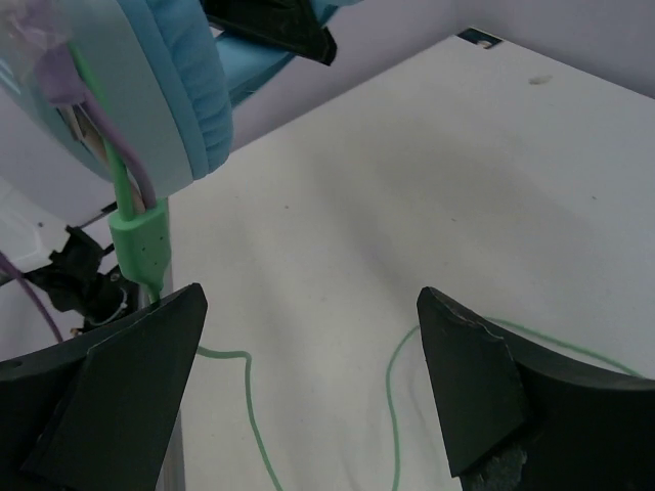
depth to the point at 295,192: 661 mm
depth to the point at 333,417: 395 mm
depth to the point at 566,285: 399 mm
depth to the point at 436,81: 736 mm
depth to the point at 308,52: 253 mm
